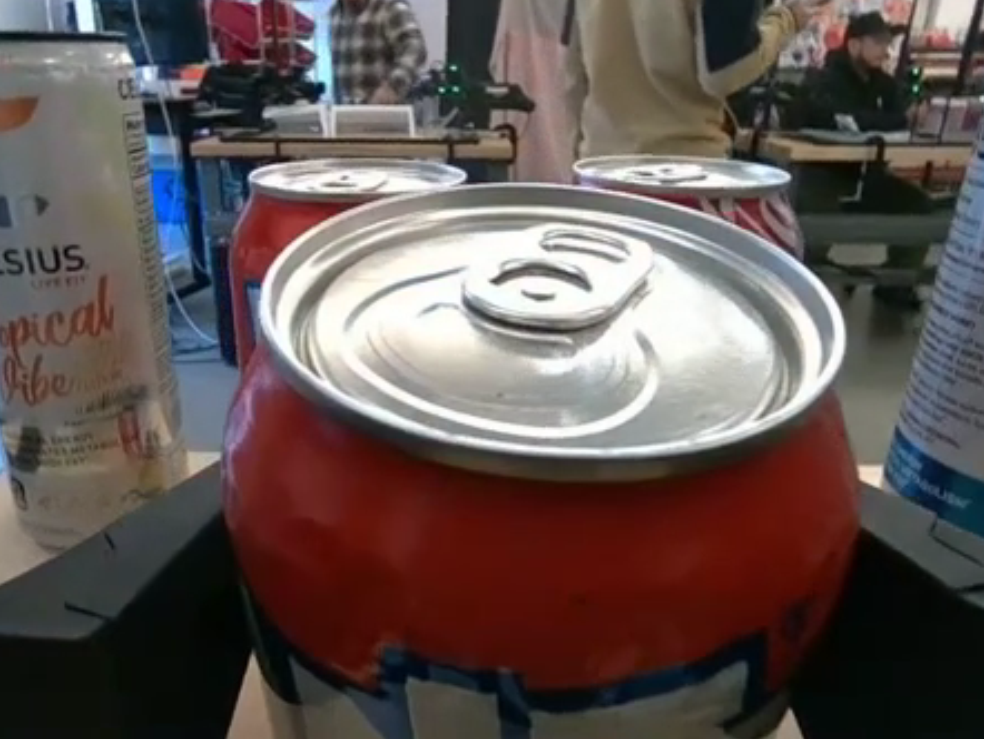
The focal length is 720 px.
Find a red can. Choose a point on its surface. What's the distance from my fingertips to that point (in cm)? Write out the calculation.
Where the fingertips would meet: at (492, 477), depth: about 11.0 cm
Red can: at (544, 499), depth: about 5.8 cm
Forward = object depth - fingertip depth = 5.8 - 11.0 = -5.2 cm
Right of the fingertips: about -0.1 cm
Down from the fingertips: about -0.7 cm
Straight-line distance = sqrt(forward^2 + right^2 + down^2) = sqrt((-5.2)^2 + (-0.1)^2 + (-0.7)^2) = 5.2 cm
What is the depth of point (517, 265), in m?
0.083
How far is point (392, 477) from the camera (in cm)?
6.1
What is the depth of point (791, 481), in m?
0.063
